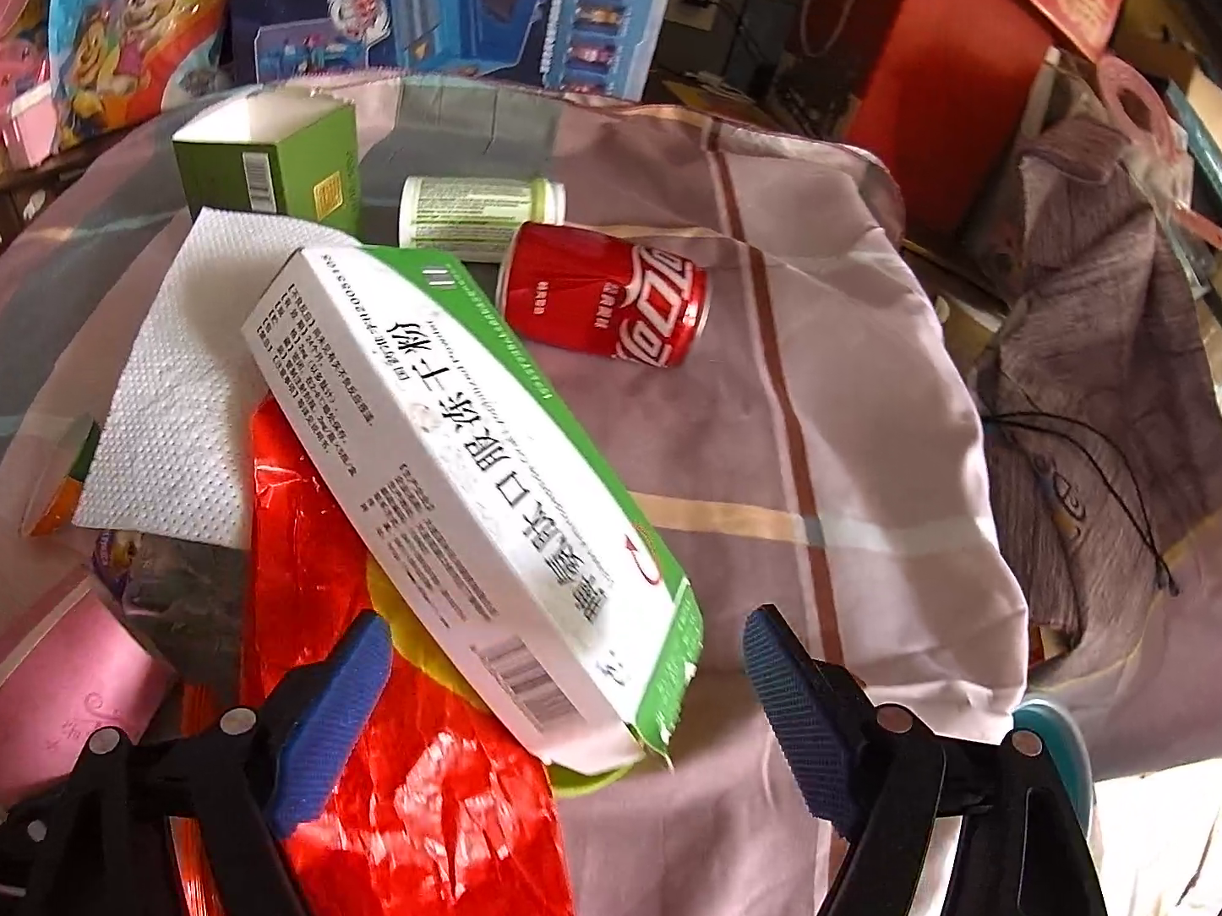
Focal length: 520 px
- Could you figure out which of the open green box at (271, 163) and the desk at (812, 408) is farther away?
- The desk sits farther back.
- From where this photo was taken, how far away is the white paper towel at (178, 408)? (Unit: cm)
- The depth is 12 cm.
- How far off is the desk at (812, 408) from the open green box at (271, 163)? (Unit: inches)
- About 12 in, straight-line.
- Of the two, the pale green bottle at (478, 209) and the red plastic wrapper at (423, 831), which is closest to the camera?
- Should be the red plastic wrapper.
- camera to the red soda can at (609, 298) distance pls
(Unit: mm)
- 223 mm or so.
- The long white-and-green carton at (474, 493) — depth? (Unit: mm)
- About 112 mm from the camera.
